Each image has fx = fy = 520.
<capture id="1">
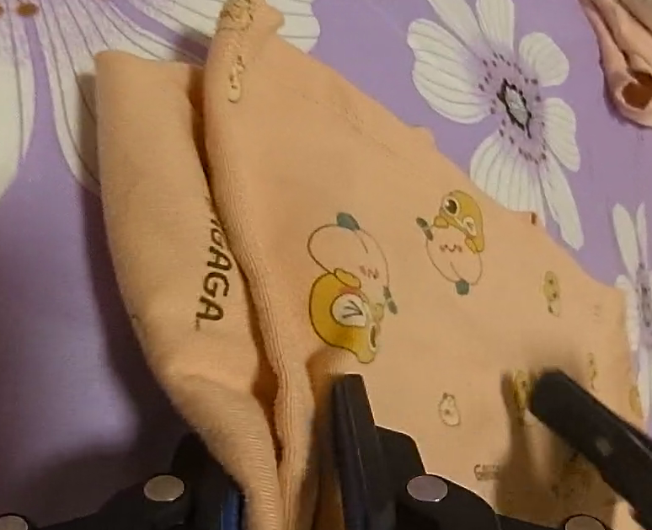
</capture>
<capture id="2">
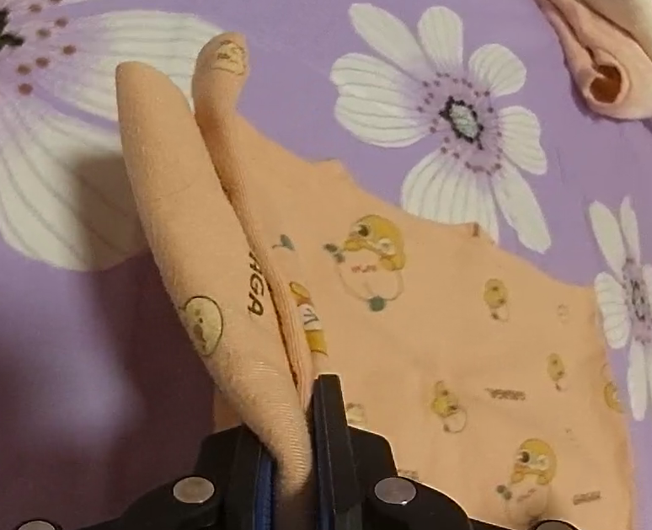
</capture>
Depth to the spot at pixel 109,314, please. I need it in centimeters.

approximately 16.0 centimetres

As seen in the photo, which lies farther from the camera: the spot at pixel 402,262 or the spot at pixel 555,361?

the spot at pixel 555,361

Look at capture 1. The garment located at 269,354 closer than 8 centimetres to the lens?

no

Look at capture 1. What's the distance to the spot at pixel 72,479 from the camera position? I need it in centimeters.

approximately 9.4 centimetres

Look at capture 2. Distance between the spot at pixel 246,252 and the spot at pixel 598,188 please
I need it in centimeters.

approximately 48.3 centimetres

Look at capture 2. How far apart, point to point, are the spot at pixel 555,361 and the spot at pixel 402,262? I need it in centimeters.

approximately 14.3 centimetres

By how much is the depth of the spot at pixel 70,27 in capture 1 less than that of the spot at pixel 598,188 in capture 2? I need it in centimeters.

36.7 centimetres

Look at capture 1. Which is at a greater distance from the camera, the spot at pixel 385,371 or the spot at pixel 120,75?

the spot at pixel 385,371

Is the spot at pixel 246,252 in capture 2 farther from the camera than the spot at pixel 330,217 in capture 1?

no

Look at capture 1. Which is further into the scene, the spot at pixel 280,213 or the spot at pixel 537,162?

the spot at pixel 537,162

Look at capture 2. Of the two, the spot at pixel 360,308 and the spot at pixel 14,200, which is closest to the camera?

the spot at pixel 14,200

